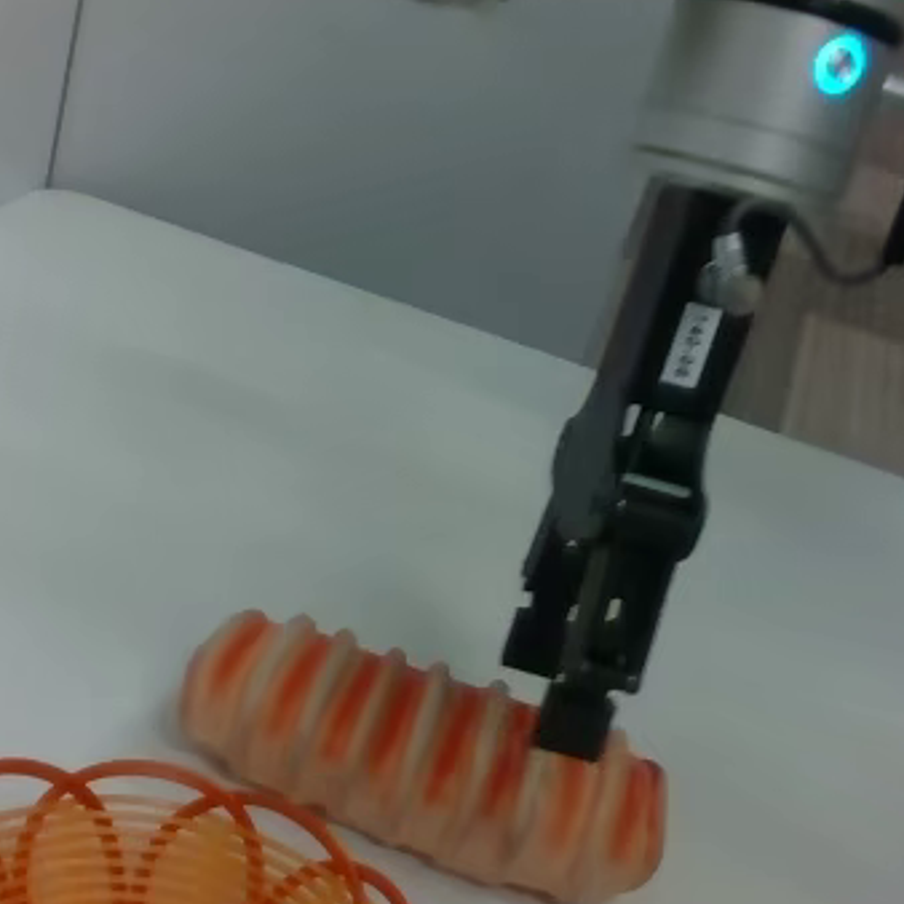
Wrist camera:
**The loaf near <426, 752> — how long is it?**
It measures roughly 14.0 cm.

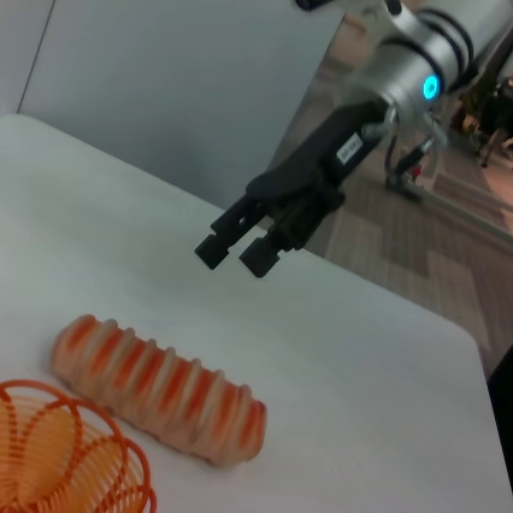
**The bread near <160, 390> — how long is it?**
It measures roughly 14.0 cm.

